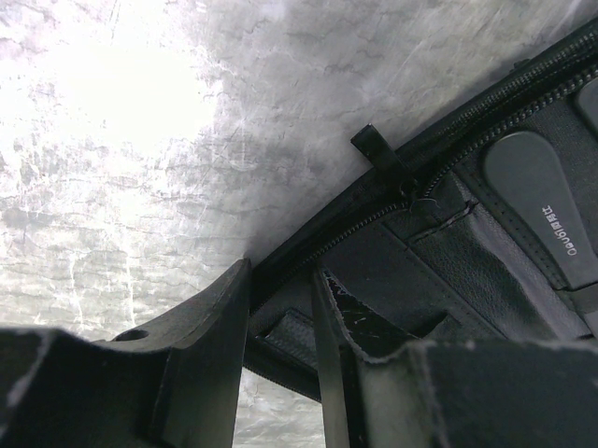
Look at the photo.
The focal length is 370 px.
the spot at pixel column 78, row 133 depth value (mm):
118
the black pouch near column 449, row 280 depth (mm):
161
measured depth of the spot at pixel column 267, row 421 (mm):
225
